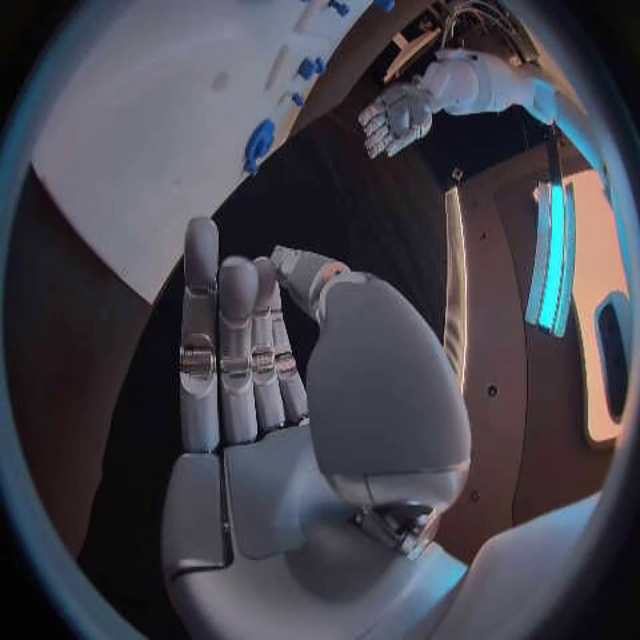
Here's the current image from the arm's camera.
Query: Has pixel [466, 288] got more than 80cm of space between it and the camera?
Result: Yes
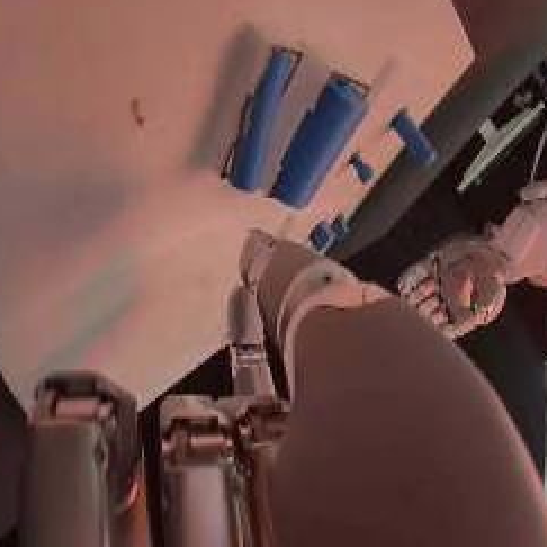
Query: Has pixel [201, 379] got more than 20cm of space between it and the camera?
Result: Yes
